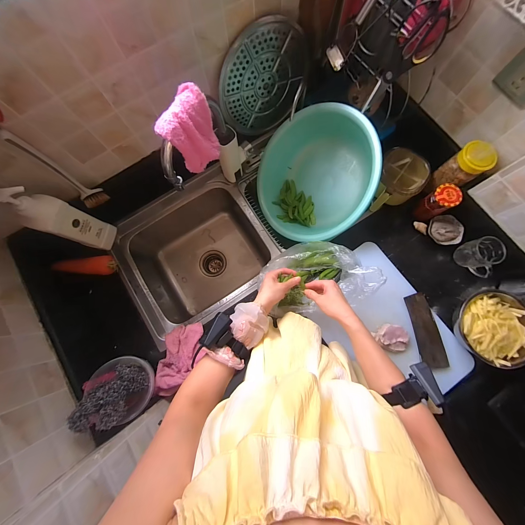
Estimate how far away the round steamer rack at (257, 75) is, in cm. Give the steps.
Opposite edges: (286, 16), (237, 132)
Actual size ≈ 35.7 cm
Size in the image = √((286 − 237)² + (132 − 16)²) = 126 px
Focal length ≈ 230 px
Distance = focal length × actual size / size in the image = 230 × 35.7 / 126 = 65.2 cm
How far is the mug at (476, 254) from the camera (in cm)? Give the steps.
Opposite edges: (497, 238), (467, 269)
Actual size ≈ 12.2 cm
Size in the image = √((497 − 467)² + (269 − 238)²) = 43 px
Distance = focal length × actual size / size in the image = 230 × 12.2 / 43 = 65.3 cm
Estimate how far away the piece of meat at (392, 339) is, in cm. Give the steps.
Opposite edges: (373, 337), (409, 337)
Actual size ≈ 9.6 cm
Size in the image = 409 − 373 = 36 px
Distance = focal length × actual size / size in the image = 230 × 9.6 / 36 = 61.3 cm
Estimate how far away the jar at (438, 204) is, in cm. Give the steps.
Opposite edges: (413, 214), (461, 189)
Actual size ≈ 15.4 cm
Size in the image = √((461 − 413)² + (214 − 189)²) = 54 px
Distance = focal length × actual size / size in the image = 230 × 15.4 / 54 = 65.6 cm
